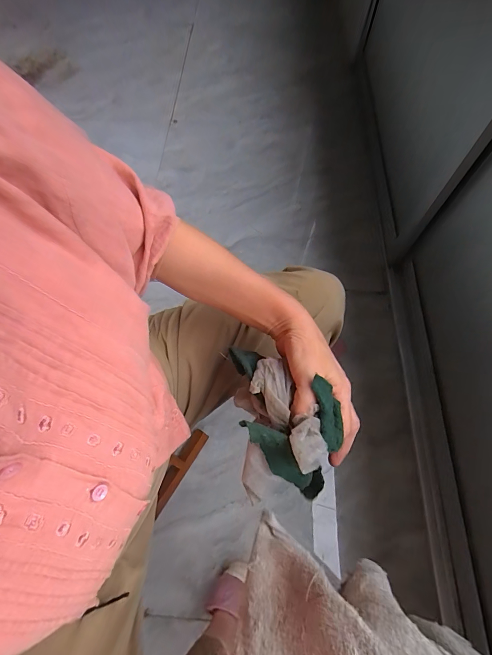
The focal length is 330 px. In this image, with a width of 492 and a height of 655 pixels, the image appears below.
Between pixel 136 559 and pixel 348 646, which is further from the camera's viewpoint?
pixel 136 559

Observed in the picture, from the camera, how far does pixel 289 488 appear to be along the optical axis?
830 mm

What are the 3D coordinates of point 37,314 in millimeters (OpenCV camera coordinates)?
(-126, -8, 194)

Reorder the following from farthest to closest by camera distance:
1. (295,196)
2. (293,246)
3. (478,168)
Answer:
(295,196)
(293,246)
(478,168)

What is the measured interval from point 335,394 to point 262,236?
3.174ft

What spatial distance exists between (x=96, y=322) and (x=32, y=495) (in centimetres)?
11.3

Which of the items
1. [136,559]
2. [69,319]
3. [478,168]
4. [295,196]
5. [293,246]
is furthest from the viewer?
[295,196]

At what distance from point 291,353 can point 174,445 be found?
0.640 feet

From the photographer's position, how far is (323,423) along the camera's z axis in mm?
337

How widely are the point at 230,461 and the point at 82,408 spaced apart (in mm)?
698

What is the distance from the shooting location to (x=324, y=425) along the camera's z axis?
1.105 ft

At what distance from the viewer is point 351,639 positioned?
0.226 metres

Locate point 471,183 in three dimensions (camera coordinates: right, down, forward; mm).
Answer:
(573, -370, 841)

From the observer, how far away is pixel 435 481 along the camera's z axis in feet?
2.989

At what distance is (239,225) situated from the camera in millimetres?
1284

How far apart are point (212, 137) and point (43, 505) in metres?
1.648

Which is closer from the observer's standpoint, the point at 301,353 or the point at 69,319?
the point at 69,319

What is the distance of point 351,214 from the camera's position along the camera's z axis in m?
1.401

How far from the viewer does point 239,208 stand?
52.17 inches

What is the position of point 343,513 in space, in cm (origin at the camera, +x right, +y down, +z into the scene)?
(24.1, 45.9, 85.2)

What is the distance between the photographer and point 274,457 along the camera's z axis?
35.0 cm

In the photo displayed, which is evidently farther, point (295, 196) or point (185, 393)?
point (295, 196)

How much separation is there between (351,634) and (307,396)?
17.2 cm
